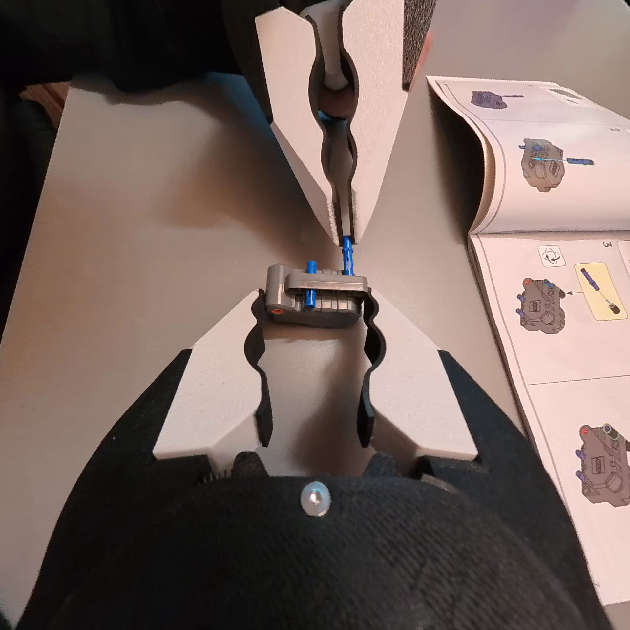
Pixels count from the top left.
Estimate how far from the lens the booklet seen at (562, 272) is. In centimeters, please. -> Somewhere near 17.8 centimeters.
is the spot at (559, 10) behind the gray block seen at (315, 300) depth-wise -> Yes
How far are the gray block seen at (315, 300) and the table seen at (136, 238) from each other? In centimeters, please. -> That's roughly 13.0 centimeters.
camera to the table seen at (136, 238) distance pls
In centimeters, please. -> About 17.2 centimeters.
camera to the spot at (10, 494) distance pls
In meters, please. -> The spot at (10, 494) sits about 0.123 meters away.
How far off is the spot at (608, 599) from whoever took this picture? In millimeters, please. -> Looks like 120 millimeters.
